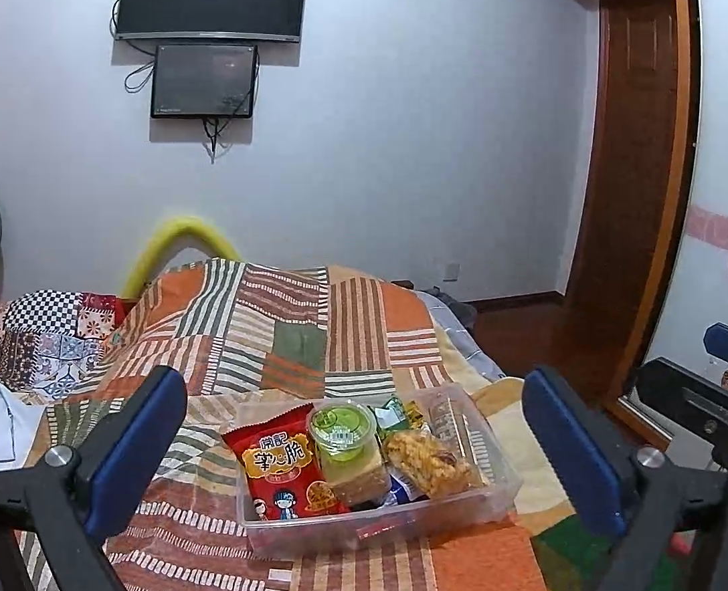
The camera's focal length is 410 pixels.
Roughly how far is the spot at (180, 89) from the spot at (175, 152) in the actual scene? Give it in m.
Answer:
Roughly 0.26 m in a straight line.
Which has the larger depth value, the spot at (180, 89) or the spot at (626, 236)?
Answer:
The spot at (626, 236) sits farther back.
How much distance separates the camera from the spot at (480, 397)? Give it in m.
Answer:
Roughly 0.58 m from the viewpoint.
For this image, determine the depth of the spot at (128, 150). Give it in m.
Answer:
It's 1.35 m away.
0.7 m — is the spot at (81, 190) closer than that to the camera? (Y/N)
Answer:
N
